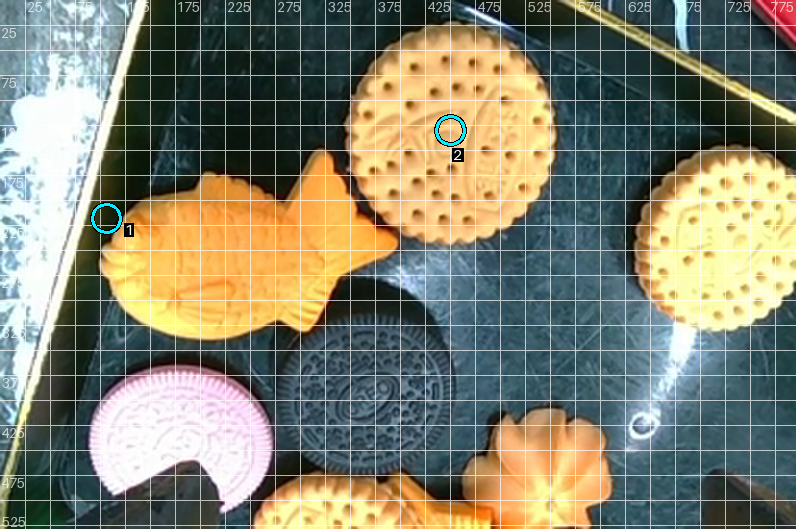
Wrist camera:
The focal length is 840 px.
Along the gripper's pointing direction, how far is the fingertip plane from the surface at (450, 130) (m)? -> 0.081 metres.
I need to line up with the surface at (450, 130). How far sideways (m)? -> 0.004 metres left.
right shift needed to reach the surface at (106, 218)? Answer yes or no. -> No.
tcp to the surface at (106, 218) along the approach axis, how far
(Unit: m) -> 0.059 metres.
